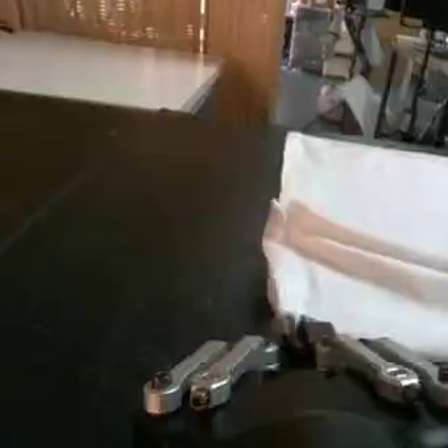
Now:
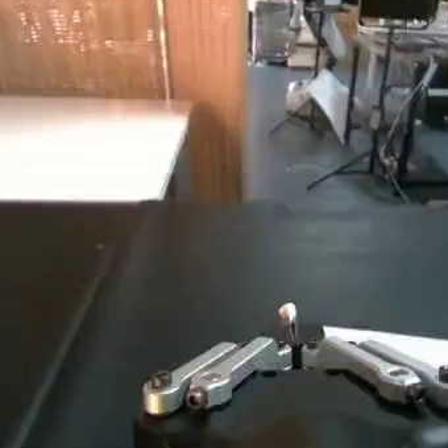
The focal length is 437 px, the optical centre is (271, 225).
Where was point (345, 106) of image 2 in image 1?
[376, 114]
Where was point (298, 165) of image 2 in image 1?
hidden
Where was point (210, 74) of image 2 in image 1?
[246, 28]
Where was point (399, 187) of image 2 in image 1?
hidden
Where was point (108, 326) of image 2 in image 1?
[109, 186]
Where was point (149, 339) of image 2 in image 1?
[150, 201]
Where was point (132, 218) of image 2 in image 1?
[150, 119]
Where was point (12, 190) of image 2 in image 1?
[34, 88]
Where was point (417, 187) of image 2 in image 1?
hidden
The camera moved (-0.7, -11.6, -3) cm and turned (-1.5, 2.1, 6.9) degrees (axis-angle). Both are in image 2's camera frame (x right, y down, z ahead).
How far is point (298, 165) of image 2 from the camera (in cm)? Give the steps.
Match in image 1: hidden, so can't triangulate
Estimated depth ≈ 299.6 cm
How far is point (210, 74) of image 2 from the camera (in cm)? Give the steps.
Match in image 1: (246, 28)
Lens distortion: small
With the camera's turn undone = (246, 28) rotated by (1.5, -2.1, -6.9) degrees = (205, 19)
Shift in y = 19 - 74 = -55 px
Pixels from centre = 19 - 225 = -206 px
Depth = (focal length × move down - pixels from centre × move ahead) / shift = (437 × (-11.6) - (-206) × (-3)) / (-55) = (-5069.2 - 618) / (-55) = -5687.2 / (-55) = 103.4 cm
